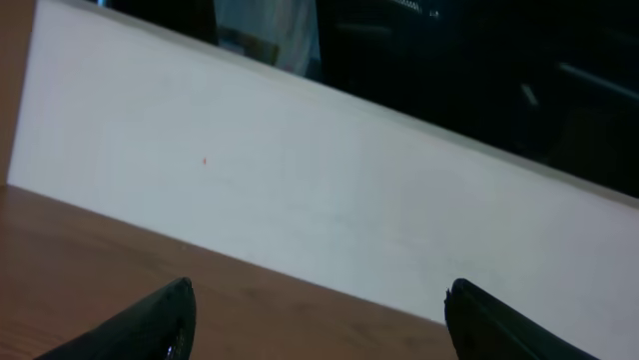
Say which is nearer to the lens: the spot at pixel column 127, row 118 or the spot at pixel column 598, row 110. The spot at pixel column 127, row 118
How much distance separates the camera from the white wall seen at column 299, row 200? 62 cm
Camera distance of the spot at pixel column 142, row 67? 57 cm
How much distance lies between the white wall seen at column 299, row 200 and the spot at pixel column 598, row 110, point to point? 66 cm
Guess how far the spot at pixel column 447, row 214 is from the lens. 63 cm
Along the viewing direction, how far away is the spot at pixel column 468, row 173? 62 cm
